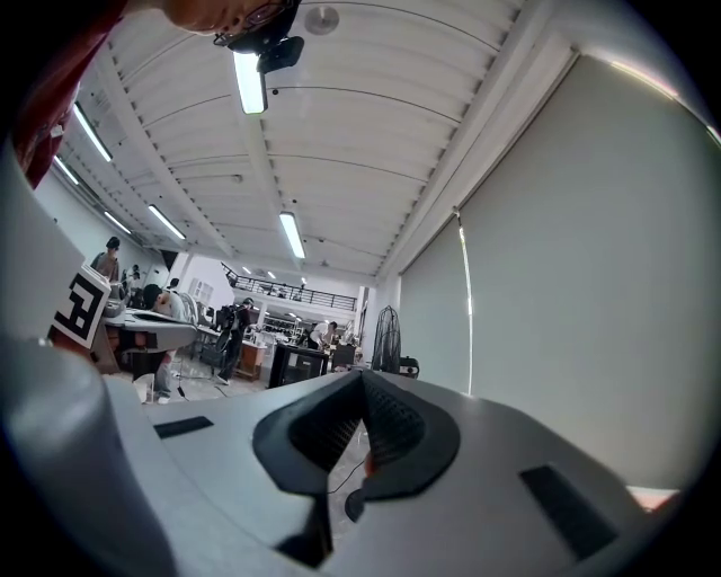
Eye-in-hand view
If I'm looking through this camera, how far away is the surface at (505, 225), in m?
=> 0.936 m.
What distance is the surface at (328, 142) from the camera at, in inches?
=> Depth: 53.4 in.
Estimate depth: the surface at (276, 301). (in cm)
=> Around 493.1 cm.
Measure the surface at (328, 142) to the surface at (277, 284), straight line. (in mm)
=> 4313 mm
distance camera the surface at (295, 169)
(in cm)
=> The depth is 166.8 cm.
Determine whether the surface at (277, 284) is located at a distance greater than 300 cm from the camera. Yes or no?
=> yes
